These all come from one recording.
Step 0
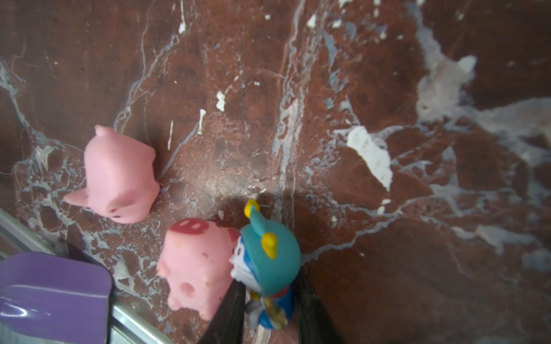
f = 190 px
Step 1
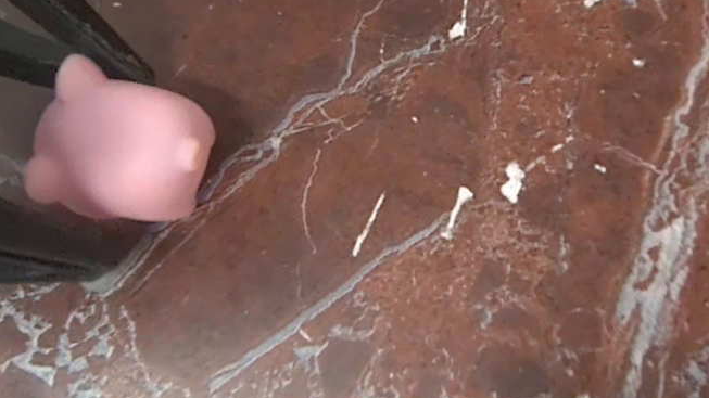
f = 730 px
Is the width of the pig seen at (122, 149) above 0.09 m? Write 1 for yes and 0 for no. 0
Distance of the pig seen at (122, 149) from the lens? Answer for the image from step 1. Depth: 0.168 m.
